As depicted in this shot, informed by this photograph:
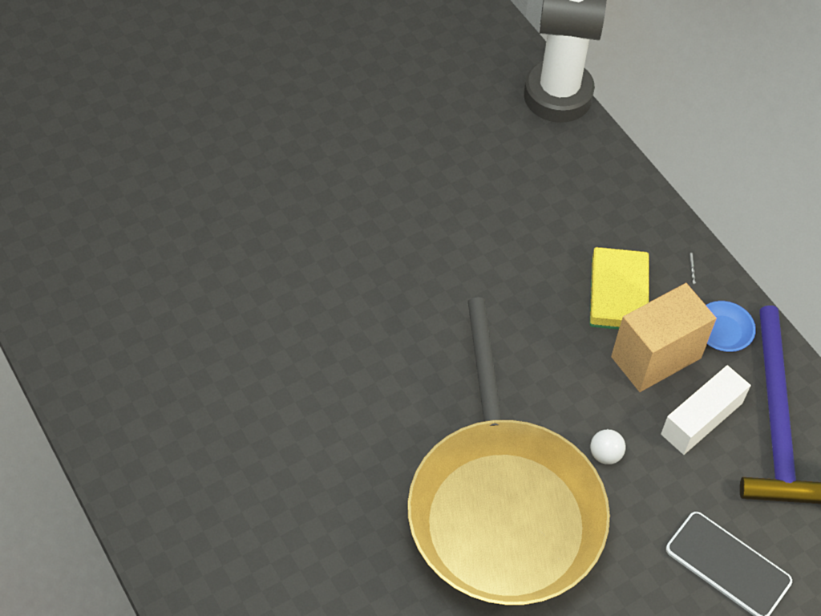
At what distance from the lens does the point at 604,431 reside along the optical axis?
173.3 centimetres

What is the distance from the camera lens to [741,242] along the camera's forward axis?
2.911m

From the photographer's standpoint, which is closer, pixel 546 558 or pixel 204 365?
pixel 546 558

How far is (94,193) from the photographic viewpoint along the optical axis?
77.13 inches

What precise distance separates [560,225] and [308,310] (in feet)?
1.231

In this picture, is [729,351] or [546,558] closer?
[546,558]

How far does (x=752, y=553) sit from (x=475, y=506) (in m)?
0.337

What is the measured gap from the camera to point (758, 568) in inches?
65.69

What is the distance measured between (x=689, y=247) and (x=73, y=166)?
874mm

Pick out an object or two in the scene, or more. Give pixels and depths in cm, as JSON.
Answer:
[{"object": "hammer", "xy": [778, 427], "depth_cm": 175.7}, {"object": "block", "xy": [705, 410], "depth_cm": 174.1}]

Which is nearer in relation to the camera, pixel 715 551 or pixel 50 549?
pixel 715 551

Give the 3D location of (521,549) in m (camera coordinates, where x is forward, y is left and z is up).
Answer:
(1.677, -0.133, -0.290)

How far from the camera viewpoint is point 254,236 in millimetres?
1927

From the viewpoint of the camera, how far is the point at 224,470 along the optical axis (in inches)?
68.04

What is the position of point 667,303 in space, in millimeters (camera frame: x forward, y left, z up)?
(1766, -325, 6)

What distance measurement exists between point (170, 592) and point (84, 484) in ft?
0.594

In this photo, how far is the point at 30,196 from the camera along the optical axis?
6.407ft

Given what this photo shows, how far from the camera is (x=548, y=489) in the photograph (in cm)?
172.2
